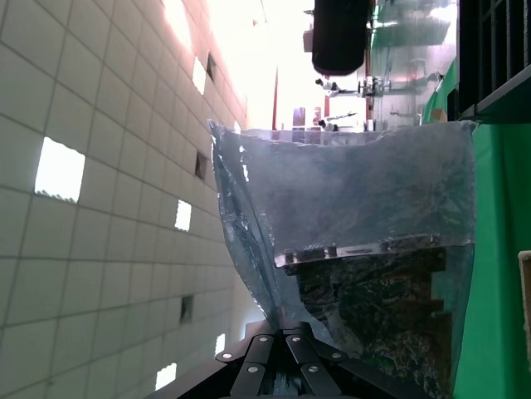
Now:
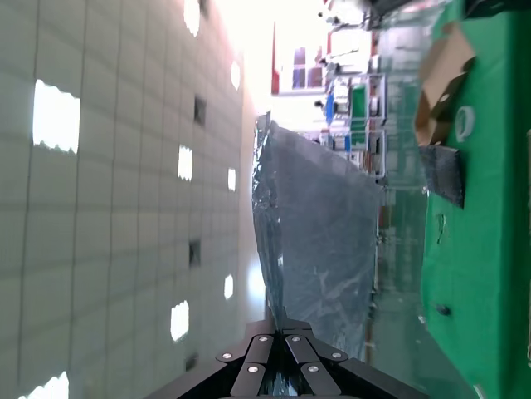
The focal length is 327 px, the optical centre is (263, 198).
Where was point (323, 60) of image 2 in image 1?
[321, 121]
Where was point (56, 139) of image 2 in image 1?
[58, 190]
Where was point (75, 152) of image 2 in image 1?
[75, 201]
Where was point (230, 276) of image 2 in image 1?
[222, 335]
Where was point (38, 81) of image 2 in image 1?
[46, 138]
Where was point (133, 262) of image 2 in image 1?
[121, 317]
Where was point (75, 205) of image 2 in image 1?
[68, 256]
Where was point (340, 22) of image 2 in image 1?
[337, 89]
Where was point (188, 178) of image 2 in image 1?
[185, 230]
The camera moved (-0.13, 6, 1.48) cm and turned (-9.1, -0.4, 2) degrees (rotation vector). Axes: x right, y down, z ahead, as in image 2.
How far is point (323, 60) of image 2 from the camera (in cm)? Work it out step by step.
Same point in image 1: (321, 121)
Lens distortion: small
Without the rotation = (321, 121) rotated by (9.1, 0.4, -2) degrees = (323, 61)
Disparity in y = 61 − 60 = 1 px, too small to triangulate
Depth ≈ 782.4 cm
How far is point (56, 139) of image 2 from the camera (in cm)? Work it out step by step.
Same point in image 1: (58, 190)
Lens distortion: small
Without the rotation = (58, 190) rotated by (9.1, 0.4, -2) degrees = (57, 145)
Disparity in y = 145 − 139 = 6 px, too small to triangulate
Depth ≈ 326.1 cm
